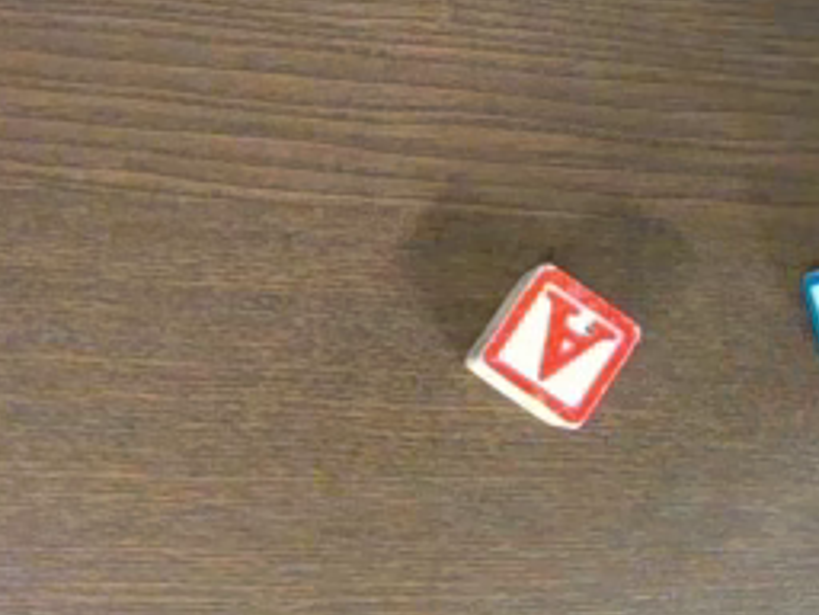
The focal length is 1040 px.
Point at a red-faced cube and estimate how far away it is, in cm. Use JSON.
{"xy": [555, 347], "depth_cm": 25.2}
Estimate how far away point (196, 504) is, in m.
0.273
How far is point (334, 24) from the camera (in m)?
0.287
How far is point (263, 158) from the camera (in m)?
0.283
